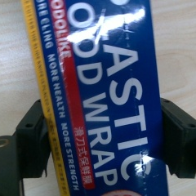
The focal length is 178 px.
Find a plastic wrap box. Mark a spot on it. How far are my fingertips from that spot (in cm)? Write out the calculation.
Where the fingertips would meet: at (99, 109), depth ≈ 11.4 cm
Plastic wrap box: at (99, 89), depth ≈ 7.6 cm
Forward = object depth − fingertip depth = 7.6 − 11.4 = -3.8 cm
Right of the fingertips ≈ -0.3 cm
Down from the fingertips ≈ -1.1 cm
Distance = √(forward² + right² + down²) = √((-3.8)² + (-0.3)² + (-1.1)²) = 4.0 cm
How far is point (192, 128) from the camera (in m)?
0.068
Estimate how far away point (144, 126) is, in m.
0.081
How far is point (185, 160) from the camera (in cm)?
7.2
